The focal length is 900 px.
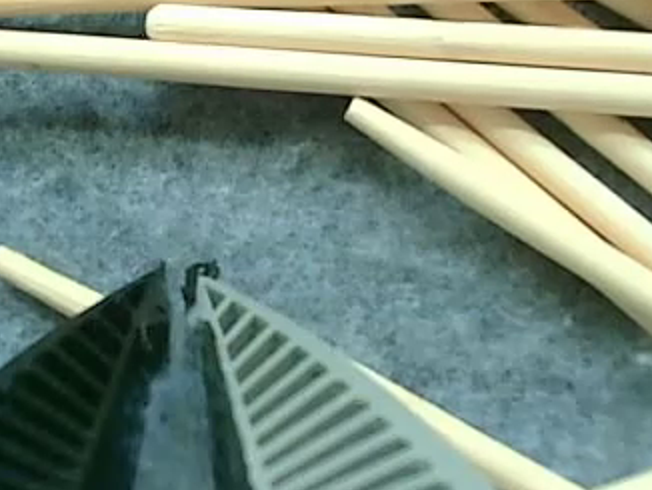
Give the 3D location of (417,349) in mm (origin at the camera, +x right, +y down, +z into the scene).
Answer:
(13, 15, 137)

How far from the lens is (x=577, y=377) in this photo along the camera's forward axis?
0.138 m

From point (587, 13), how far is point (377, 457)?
0.251ft

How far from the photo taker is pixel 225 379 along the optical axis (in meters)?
0.106

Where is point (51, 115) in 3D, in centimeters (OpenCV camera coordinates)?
(-4.2, -2.0, 13.4)

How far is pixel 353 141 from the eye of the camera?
0.445 ft

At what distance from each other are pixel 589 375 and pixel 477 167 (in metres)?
0.034

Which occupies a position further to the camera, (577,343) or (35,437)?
(577,343)

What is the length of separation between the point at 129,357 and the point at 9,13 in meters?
0.057

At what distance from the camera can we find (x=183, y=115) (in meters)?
0.134

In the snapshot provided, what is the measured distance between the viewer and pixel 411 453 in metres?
0.092

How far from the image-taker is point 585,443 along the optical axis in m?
0.138

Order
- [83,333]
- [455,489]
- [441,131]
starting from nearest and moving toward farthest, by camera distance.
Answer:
[455,489]
[83,333]
[441,131]

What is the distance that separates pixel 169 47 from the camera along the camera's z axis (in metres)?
0.123

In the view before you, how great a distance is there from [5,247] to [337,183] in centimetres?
5.1

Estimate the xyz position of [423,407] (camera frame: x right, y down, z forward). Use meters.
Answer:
(0.013, 0.023, 0.134)

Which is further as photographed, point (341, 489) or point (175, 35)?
point (175, 35)

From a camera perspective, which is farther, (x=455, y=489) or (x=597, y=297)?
(x=597, y=297)

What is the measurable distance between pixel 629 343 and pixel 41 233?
0.087 metres

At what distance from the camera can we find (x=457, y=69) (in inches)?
4.96

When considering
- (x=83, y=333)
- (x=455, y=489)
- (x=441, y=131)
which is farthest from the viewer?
(x=441, y=131)

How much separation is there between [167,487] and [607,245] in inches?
2.80

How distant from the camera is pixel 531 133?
133mm
